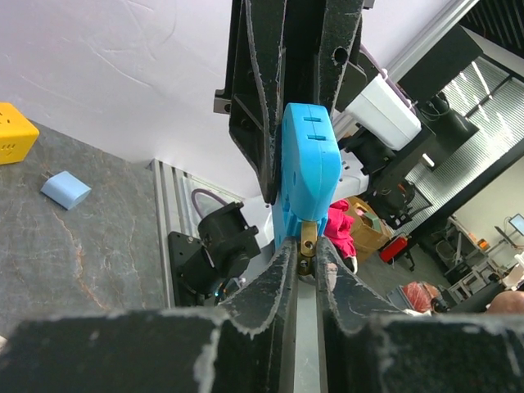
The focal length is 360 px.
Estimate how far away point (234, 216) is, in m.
0.505
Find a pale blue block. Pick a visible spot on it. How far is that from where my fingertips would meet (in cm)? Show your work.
Where the fingertips would meet: pixel (306, 242), depth ≈ 14.9 cm
Pale blue block: pixel (65, 188), depth ≈ 47.8 cm
Ahead = object depth - fingertip depth = 47.8 - 14.9 = 32.9 cm
Right of the fingertips ≈ -33.2 cm
Down from the fingertips ≈ -3.1 cm
Total distance = sqrt(ahead^2 + right^2 + down^2) = sqrt(32.9^2 + (-33.2)^2 + (-3.1)^2) = 46.8 cm
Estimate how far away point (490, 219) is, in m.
4.117
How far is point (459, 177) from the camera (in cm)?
426.0
